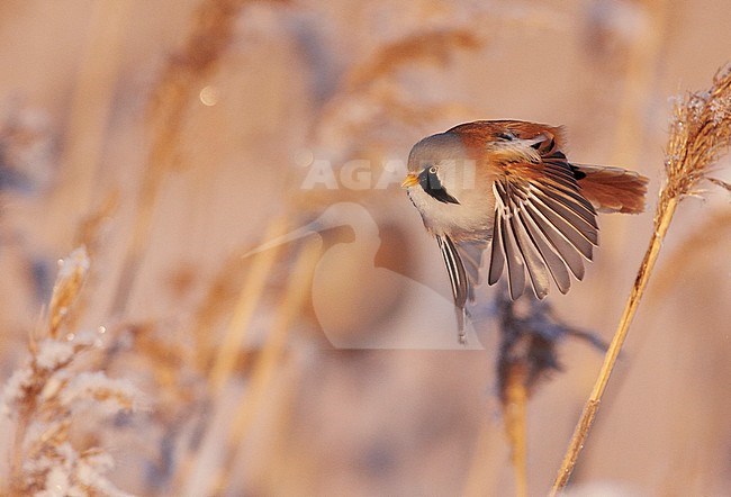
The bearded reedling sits 19.0 inches from the camera.
